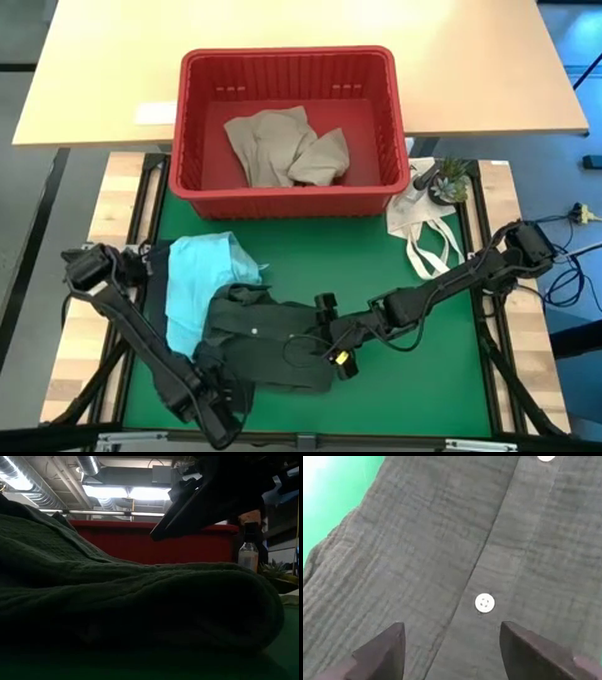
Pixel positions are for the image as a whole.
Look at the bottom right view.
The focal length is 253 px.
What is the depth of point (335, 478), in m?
0.244
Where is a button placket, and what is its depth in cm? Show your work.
Pixel: (485, 602)
Endpoints: (474, 603), (494, 603)
Size in pixels = 494 − 474 = 20 px
True size ≈ 1.1 cm
Distance = focal length × true size ÷ size in pixels = 253 × 1.1 ÷ 20 = 13.9 cm
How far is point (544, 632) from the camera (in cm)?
13.3
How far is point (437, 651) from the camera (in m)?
0.136
